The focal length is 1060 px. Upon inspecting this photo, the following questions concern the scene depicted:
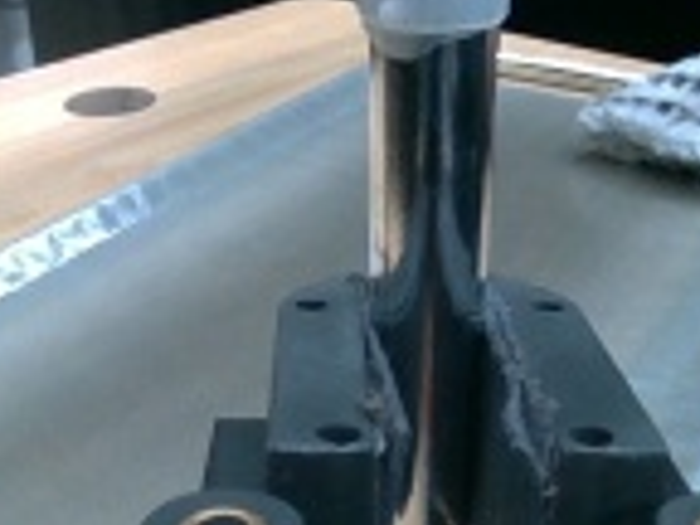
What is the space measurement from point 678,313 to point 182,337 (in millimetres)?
172

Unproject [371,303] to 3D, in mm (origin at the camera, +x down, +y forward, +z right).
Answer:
(4, 100, 2)

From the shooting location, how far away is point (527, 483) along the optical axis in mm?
81

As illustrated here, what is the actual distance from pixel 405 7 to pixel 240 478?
0.039 meters

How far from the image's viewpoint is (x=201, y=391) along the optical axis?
0.328 m

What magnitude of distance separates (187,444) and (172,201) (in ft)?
0.573

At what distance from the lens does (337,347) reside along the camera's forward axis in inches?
3.69

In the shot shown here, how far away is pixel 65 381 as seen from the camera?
1.095 ft

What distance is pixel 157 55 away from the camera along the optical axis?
659mm

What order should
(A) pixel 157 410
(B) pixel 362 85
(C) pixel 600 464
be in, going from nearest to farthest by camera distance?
(C) pixel 600 464
(A) pixel 157 410
(B) pixel 362 85

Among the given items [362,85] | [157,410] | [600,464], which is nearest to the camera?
[600,464]

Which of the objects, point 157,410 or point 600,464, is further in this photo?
point 157,410

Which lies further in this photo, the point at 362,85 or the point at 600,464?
the point at 362,85

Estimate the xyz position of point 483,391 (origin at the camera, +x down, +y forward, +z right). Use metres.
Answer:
(0.012, 0.096, 0.012)

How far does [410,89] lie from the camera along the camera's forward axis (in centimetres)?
8.8

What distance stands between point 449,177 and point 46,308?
31.0cm

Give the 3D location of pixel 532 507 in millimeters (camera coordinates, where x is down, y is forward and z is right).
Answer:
(19, 80, 14)

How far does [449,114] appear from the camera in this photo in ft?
0.289

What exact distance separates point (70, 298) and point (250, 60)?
0.304m

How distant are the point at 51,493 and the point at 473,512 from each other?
21.4 cm

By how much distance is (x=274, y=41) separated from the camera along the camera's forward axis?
68.6cm

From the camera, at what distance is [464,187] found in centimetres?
9.1

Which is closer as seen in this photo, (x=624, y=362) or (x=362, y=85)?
(x=624, y=362)
